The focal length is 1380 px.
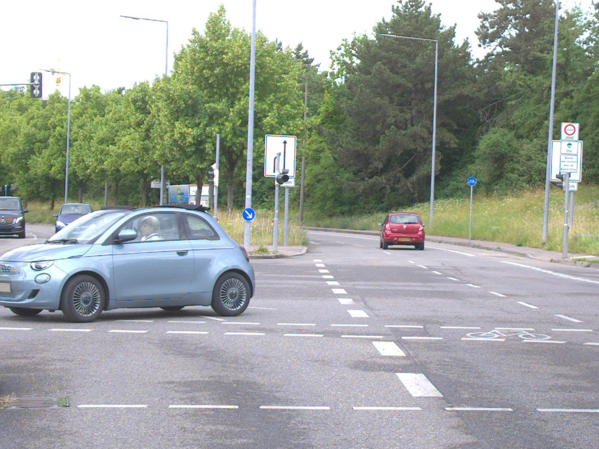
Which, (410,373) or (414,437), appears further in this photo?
(410,373)

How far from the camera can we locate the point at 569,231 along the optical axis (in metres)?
57.0

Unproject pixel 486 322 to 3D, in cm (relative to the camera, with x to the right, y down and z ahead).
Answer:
(256, 133, 1884)

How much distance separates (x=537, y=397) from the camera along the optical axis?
11.1 metres

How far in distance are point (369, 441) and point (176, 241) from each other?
10.3m

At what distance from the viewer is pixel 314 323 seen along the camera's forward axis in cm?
1810

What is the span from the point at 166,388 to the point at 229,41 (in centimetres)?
5207

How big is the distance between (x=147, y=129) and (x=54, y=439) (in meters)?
69.8

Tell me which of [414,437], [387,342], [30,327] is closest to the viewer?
[414,437]

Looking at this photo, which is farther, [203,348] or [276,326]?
[276,326]

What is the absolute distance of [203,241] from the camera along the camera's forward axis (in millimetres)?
18798

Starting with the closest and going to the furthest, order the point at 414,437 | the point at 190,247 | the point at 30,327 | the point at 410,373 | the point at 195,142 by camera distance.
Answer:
1. the point at 414,437
2. the point at 410,373
3. the point at 30,327
4. the point at 190,247
5. the point at 195,142

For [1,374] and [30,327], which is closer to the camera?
[1,374]

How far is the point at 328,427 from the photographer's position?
9.48 metres

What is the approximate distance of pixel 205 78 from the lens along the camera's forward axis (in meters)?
63.0

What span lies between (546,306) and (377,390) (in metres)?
11.9

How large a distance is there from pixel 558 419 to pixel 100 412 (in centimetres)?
334

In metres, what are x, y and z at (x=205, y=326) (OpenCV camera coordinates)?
(-1.20, 1.29, 17.46)

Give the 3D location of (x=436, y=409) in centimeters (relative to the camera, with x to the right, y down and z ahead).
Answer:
(104, 139, 1040)

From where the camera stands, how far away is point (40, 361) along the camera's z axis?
13018 mm

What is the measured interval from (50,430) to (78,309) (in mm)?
8369

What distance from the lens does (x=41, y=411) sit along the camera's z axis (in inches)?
406

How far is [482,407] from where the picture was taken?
1056 cm
